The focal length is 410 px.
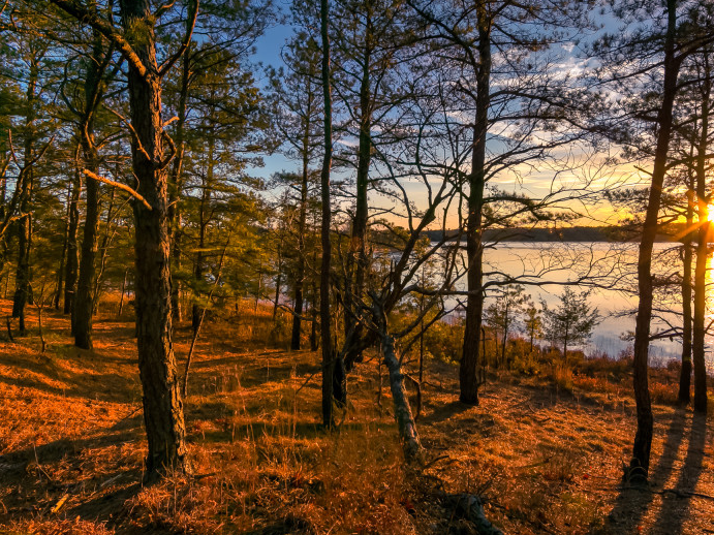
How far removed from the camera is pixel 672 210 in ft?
32.0

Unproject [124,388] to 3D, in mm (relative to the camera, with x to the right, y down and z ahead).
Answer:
(-4261, 2227, 8553)

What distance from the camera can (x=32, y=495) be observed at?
14.4ft

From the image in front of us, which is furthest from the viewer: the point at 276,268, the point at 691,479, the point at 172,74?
the point at 276,268

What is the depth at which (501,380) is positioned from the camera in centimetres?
1283

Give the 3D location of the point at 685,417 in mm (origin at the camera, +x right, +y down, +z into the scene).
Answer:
(8660, 3936, 10108)

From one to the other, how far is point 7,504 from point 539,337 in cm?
1931

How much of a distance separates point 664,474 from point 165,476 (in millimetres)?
7379

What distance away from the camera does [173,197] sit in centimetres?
1202

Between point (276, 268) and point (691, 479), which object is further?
point (276, 268)

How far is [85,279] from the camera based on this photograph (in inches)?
415

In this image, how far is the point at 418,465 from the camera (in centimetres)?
400

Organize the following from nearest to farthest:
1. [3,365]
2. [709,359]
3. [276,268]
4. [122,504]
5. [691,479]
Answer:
[122,504]
[691,479]
[3,365]
[276,268]
[709,359]

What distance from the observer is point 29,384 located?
753cm

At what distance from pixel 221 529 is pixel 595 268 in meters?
5.28

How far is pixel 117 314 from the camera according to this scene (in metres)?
19.0

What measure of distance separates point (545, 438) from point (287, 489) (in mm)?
5874

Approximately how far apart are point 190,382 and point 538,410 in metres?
7.85

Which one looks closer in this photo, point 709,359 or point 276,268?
point 276,268

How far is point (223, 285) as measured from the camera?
13.2 m

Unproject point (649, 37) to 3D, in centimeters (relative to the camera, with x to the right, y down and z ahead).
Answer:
(450, -353, 557)

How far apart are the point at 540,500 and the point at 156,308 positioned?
421 centimetres

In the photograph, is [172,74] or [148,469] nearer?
[148,469]
